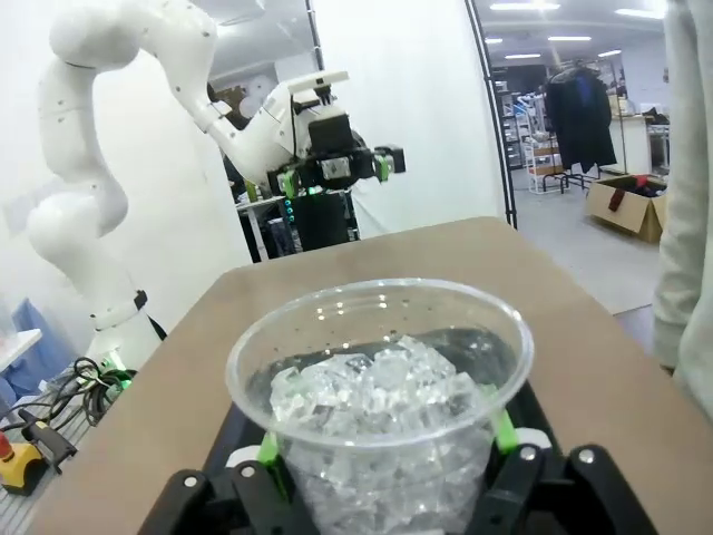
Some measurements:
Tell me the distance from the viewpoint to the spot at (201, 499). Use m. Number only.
0.088

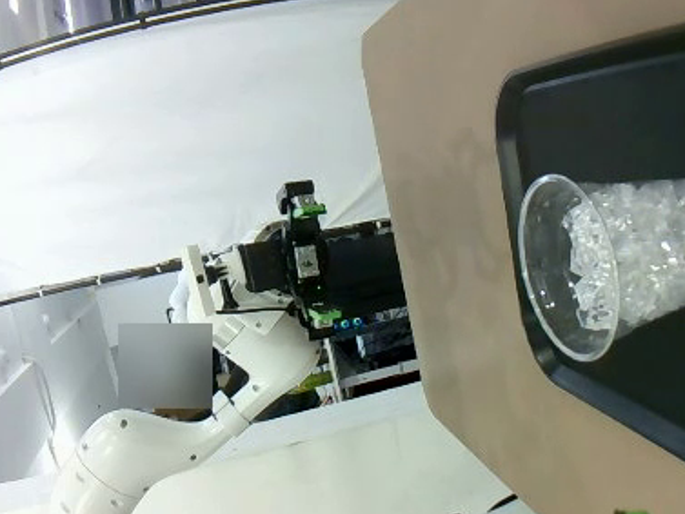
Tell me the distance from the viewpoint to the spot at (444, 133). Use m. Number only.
0.708

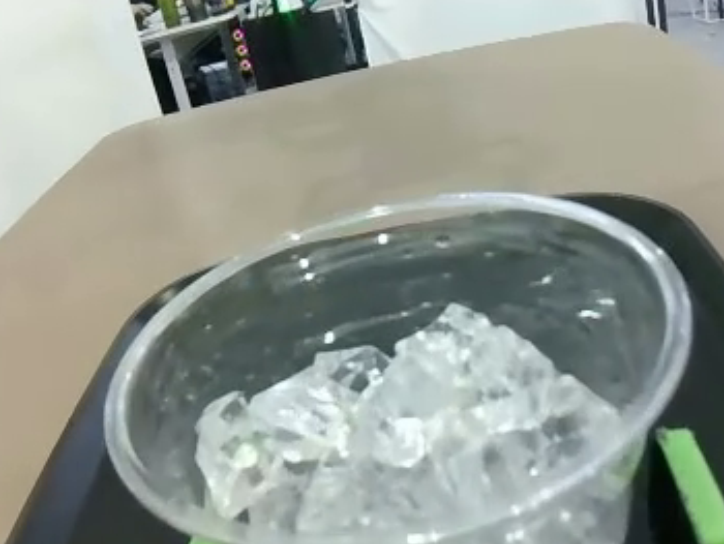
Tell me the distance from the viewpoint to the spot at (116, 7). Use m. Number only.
1.602

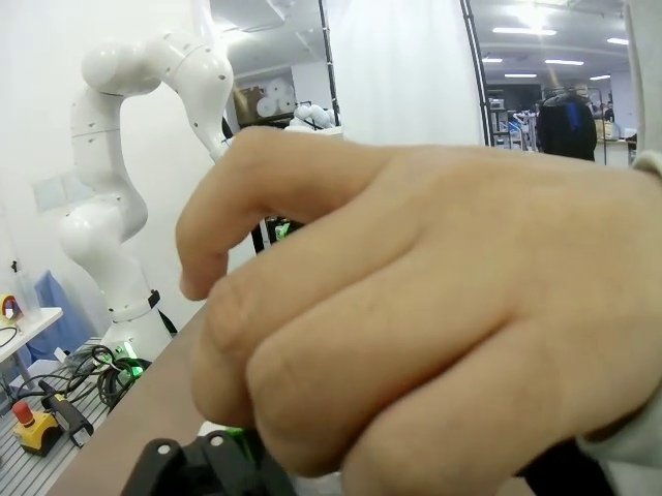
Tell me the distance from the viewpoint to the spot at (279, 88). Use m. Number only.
5.276

